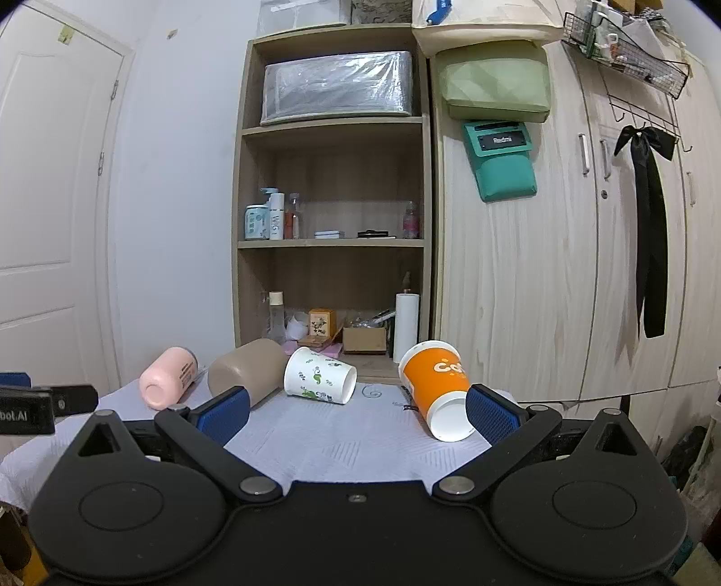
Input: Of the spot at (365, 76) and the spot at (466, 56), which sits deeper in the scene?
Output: The spot at (365, 76).
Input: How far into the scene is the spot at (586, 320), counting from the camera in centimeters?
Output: 64.9cm.
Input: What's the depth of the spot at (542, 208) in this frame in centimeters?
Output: 62.1cm.
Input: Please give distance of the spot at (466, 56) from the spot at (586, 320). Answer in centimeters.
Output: 63.7cm.
